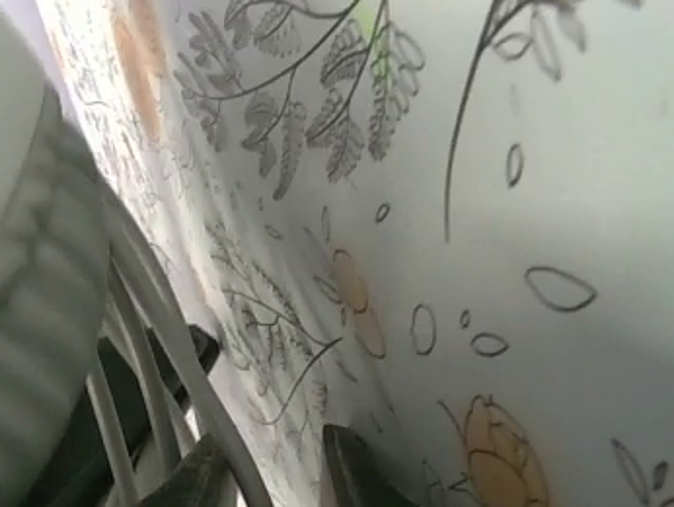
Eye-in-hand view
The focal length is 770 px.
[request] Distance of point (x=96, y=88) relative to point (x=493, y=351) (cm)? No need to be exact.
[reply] 27cm
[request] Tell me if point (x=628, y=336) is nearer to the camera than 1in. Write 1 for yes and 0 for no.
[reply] 0
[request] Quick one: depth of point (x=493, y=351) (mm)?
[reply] 82mm
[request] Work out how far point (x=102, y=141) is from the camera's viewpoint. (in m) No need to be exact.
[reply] 0.37m
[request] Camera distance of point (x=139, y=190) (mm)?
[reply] 302mm
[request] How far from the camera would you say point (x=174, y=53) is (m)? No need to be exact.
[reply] 0.17m
